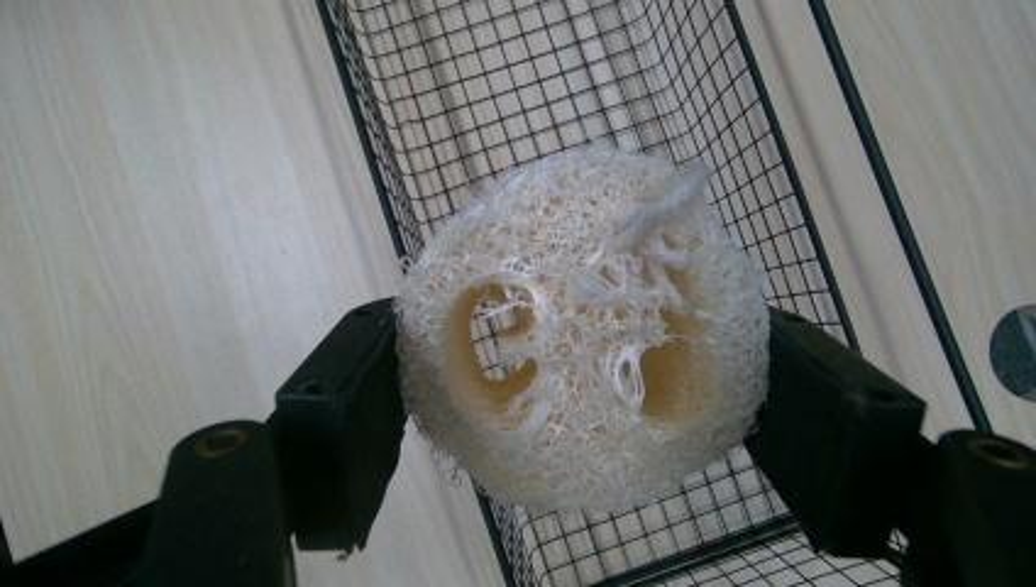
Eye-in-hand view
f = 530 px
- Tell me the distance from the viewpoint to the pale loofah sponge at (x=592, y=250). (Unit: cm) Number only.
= 7.1
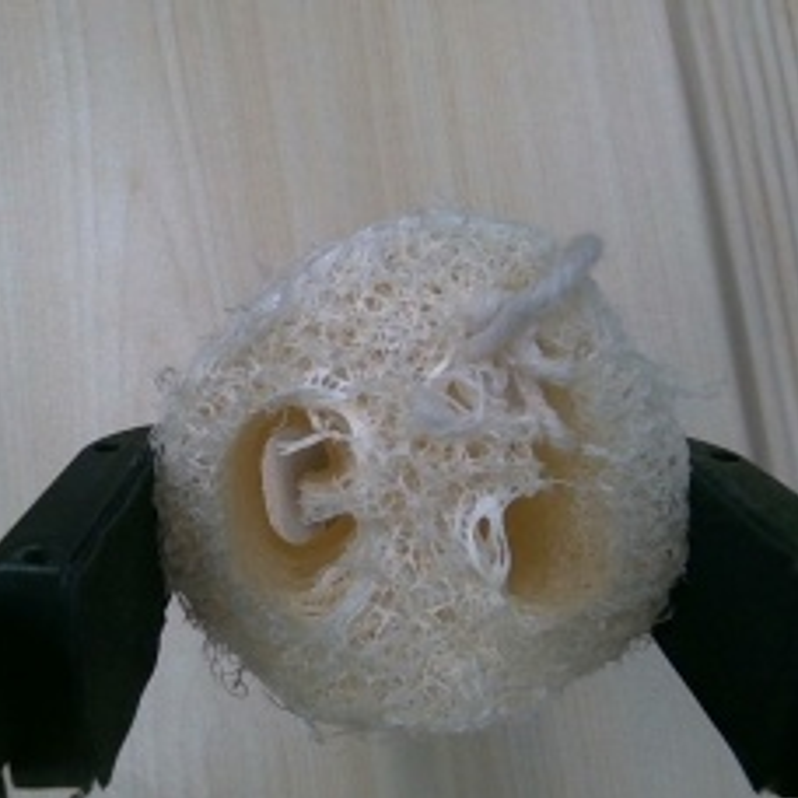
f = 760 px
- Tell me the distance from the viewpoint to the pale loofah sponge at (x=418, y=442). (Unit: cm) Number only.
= 7.2
